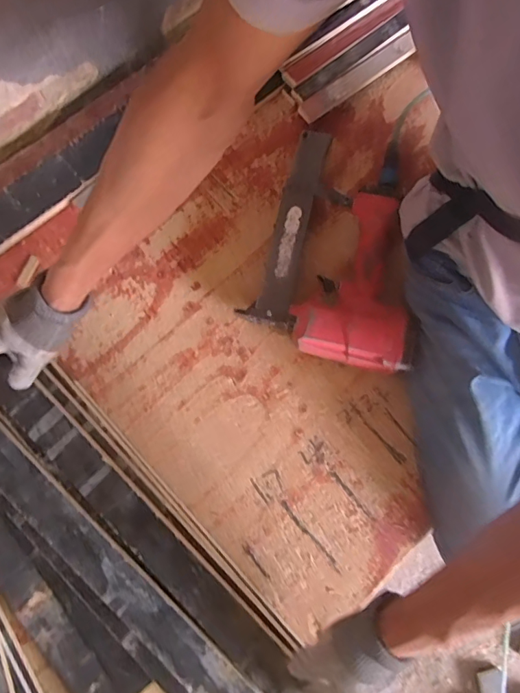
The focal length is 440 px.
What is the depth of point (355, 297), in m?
0.58
